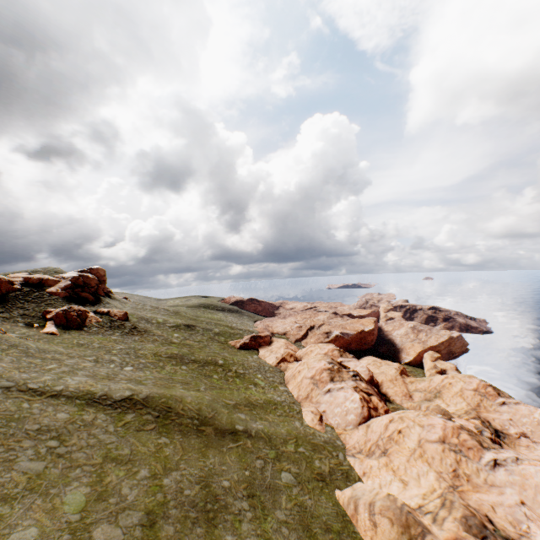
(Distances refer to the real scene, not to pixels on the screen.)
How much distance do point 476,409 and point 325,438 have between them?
29.6 m

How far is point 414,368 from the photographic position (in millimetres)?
72875

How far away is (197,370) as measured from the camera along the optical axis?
40.8 meters

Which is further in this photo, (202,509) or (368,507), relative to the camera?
(368,507)

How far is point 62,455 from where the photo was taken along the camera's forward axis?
1659cm

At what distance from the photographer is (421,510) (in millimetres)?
19250

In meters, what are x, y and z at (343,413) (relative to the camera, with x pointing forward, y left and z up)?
(33.38, -9.13, -17.68)

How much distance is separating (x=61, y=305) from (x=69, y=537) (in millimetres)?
47031

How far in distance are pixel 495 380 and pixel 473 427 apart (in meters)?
41.5

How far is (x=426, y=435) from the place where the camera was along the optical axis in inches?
1016

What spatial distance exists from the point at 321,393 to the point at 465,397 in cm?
2698

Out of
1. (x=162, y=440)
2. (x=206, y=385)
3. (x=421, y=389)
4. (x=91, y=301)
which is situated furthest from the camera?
(x=91, y=301)

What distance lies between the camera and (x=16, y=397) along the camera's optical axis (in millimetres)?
19781

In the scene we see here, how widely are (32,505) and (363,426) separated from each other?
29011 millimetres

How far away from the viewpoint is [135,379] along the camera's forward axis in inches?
1210

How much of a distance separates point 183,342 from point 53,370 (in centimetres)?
2762

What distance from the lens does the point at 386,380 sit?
52.1 meters

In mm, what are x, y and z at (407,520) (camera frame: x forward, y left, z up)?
(17484, -8879, -16200)

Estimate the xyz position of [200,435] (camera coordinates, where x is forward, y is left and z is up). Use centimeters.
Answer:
(2314, 597, -1421)

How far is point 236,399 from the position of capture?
3319 cm

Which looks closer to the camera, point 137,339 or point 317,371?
point 317,371

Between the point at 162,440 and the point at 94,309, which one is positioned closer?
the point at 162,440

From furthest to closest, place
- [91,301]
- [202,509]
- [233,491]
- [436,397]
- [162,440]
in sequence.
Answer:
[91,301], [436,397], [162,440], [233,491], [202,509]
